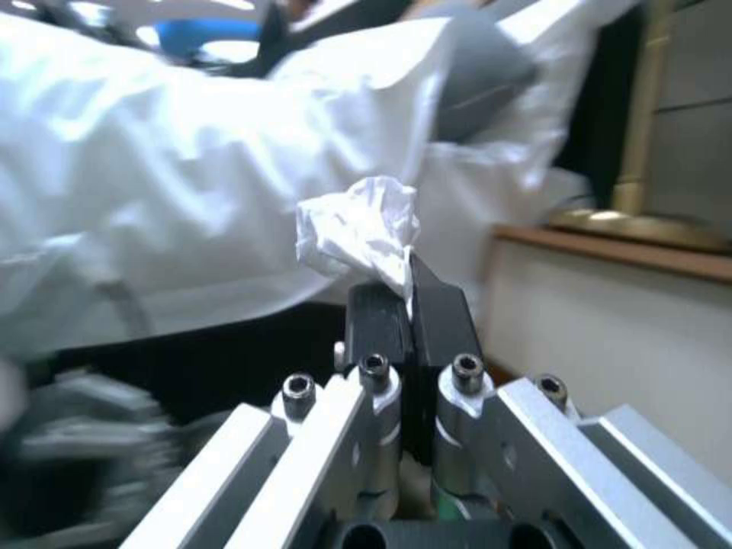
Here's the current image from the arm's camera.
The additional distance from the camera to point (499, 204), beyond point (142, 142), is 0.23 meters.
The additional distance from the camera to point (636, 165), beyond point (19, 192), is 0.20 meters.
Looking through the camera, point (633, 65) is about 0.63 meters away.
